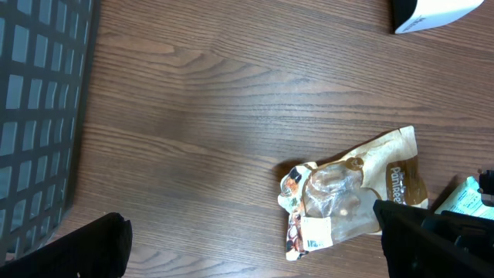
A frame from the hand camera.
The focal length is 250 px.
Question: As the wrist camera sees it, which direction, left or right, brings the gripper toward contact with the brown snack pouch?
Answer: Right

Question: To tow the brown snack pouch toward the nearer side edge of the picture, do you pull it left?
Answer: No

